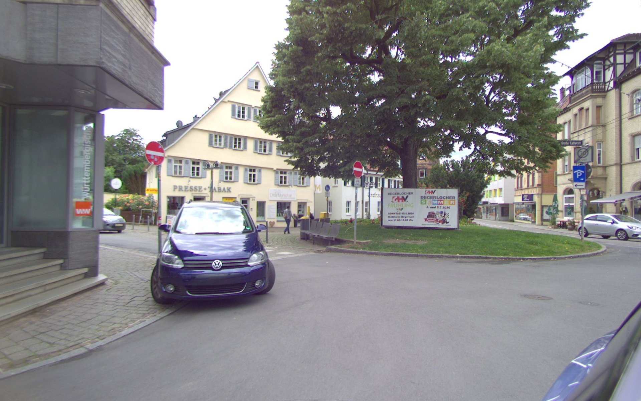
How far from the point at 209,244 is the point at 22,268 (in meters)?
2.83

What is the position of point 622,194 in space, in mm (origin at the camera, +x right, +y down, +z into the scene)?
(22845, -176, 24693)

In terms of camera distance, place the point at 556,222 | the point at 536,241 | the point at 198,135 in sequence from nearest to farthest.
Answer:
the point at 536,241 < the point at 198,135 < the point at 556,222

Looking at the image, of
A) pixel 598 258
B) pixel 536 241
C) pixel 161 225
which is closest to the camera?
pixel 161 225

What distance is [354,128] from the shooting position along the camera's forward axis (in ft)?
45.3

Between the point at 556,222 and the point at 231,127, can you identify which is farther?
the point at 556,222

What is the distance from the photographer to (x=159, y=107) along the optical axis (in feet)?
19.8

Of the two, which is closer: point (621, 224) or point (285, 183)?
point (621, 224)

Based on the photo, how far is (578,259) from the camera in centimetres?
921

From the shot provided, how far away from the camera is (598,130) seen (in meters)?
27.6

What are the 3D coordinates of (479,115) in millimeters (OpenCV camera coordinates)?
(5586, -2656, 11313)

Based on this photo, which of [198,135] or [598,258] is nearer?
[598,258]

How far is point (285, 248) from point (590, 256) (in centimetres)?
950

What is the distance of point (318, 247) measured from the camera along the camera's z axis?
12141 mm

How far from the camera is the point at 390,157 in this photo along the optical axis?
68.4ft

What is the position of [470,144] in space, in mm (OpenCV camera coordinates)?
(7046, -2272, 15111)

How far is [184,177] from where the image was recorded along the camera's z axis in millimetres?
25242

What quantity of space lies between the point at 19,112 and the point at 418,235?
12.5 meters

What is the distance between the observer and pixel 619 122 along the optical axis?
1035 inches

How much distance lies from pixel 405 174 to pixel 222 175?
15580mm

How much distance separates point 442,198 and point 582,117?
23955mm

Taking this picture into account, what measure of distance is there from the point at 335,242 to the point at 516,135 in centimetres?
1080

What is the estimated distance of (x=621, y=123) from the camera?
2626cm
